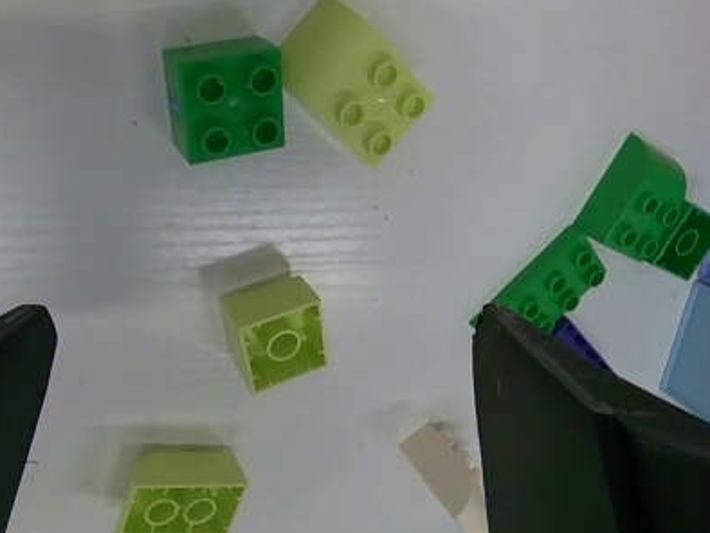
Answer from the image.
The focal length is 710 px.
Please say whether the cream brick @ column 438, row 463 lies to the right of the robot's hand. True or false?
True.
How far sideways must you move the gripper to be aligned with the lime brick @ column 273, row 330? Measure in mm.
Right 8 mm.
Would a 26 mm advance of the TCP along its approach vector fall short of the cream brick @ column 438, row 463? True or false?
True.
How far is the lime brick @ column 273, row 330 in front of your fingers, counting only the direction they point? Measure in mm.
56 mm.
